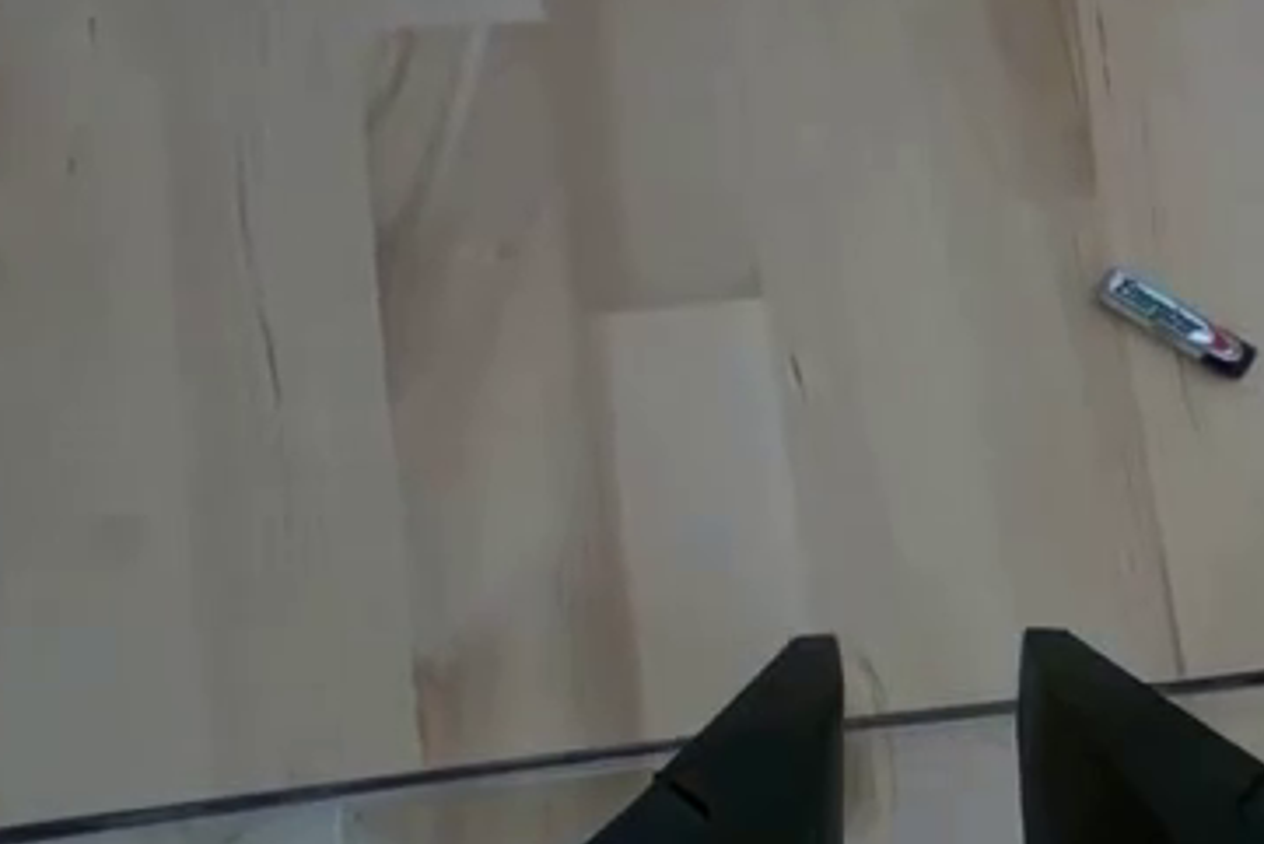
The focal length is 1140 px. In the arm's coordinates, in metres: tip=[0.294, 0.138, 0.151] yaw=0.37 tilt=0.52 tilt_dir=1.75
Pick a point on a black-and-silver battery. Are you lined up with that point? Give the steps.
Black-and-silver battery: pixel (1132, 295)
Spot straight below the gripper: (774, 660)
Gap right in the image: about 0.092 m
Gap up in the image: about 0.092 m
Image right, in the arm's axes = (cos(yaw), sin(yaw)) = (cos(0.37), sin(0.37)) = (0.932, 0.362)
Image up, in the arm's axes = (-sin(yaw), cos(yaw)) = (-0.362, 0.932)
Move = gap right * image right + gap up * image up = 0.092 * (0.932, 0.362) + 0.092 * (-0.362, 0.932) = (0.052, 0.119) m
New position = tip + move = (0.294, 0.138) + (0.052, 0.119) = (0.346, 0.257) m
Distance to move = sqrt(0.052^2 + 0.119^2) = 0.130 m
Lined up (within 0.02 m)? 0.130 >= 0.02, so no
